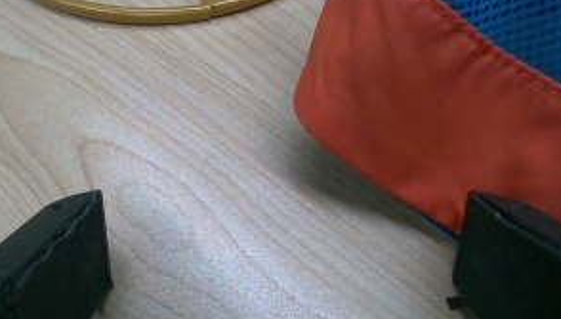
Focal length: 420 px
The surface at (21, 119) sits 11.8 centimetres from the camera.
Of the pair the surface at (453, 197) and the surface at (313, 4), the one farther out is the surface at (313, 4).
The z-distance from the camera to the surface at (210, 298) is 9.4 centimetres.
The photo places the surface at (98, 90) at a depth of 12.5 centimetres.
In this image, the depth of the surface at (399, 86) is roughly 9.2 centimetres.
